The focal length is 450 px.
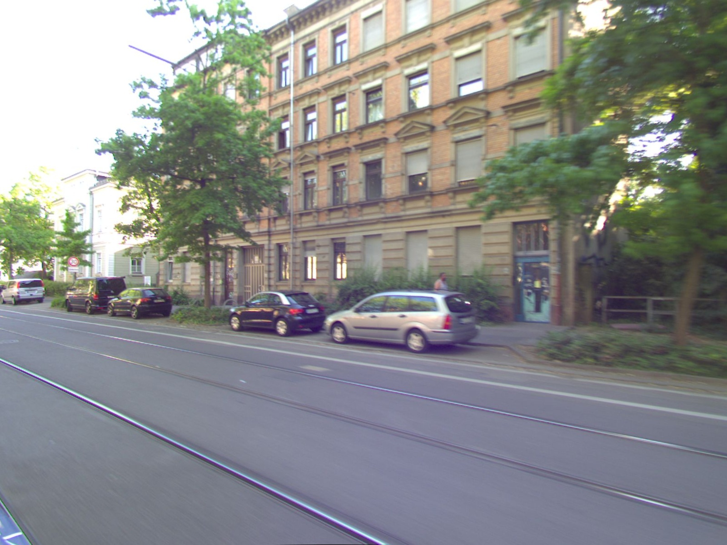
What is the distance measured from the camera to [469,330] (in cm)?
1100

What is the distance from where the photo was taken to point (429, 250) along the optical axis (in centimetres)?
1859

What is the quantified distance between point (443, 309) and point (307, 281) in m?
12.3

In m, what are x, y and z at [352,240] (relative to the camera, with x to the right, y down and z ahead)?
(-0.52, -1.42, 21.06)

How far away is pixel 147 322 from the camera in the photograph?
20.6 metres

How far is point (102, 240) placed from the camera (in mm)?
38770

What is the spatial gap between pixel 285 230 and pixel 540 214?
12938 mm

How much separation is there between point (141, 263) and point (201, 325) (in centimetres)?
2712

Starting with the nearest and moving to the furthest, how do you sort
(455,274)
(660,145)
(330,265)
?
(660,145) < (455,274) < (330,265)

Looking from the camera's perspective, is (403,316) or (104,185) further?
(104,185)

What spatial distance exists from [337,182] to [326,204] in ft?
3.76

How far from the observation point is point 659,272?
16.8 metres

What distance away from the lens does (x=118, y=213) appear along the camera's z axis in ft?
127

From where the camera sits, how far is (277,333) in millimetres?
14267

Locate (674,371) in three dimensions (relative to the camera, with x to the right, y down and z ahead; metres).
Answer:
(5.59, 1.74, 8.56)

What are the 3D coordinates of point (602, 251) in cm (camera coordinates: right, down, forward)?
(952, -81, 1876)

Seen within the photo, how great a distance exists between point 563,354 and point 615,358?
1.07 m

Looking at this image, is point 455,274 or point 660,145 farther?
point 455,274

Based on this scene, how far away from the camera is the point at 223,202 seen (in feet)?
63.7

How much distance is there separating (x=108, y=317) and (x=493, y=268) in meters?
18.6

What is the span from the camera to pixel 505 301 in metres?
16.7

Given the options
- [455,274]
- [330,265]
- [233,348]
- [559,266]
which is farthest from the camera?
[330,265]

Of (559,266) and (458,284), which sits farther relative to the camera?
(458,284)
